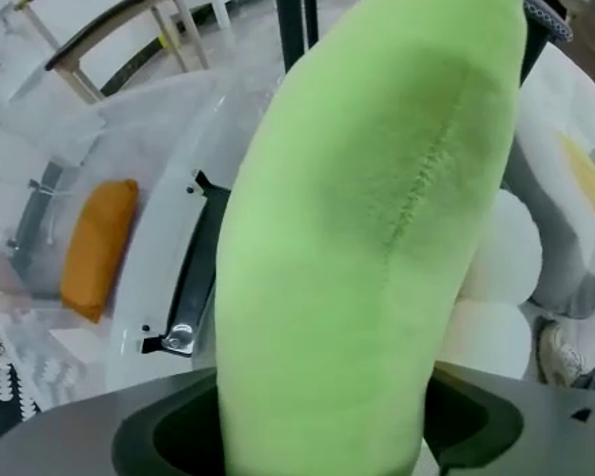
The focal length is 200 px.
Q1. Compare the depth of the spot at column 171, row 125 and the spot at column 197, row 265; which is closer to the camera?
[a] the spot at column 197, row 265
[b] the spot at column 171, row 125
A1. a

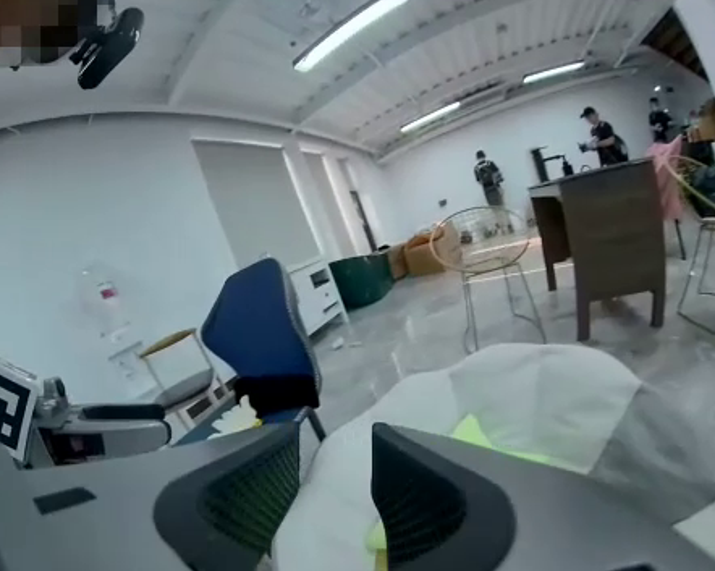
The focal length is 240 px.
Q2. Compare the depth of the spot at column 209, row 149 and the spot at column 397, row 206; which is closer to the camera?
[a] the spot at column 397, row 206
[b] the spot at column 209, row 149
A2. b

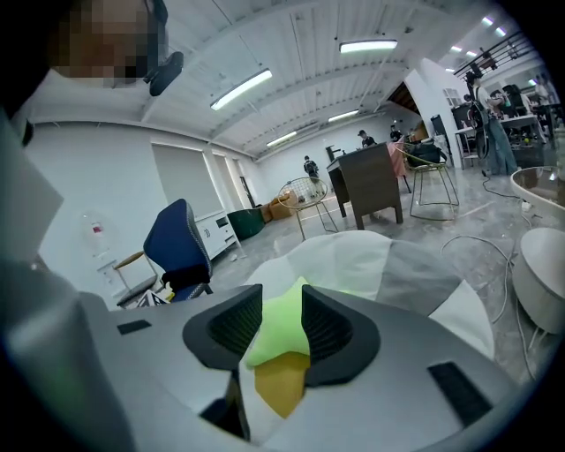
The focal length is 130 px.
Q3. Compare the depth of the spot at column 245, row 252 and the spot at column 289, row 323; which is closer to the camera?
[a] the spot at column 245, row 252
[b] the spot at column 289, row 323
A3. b

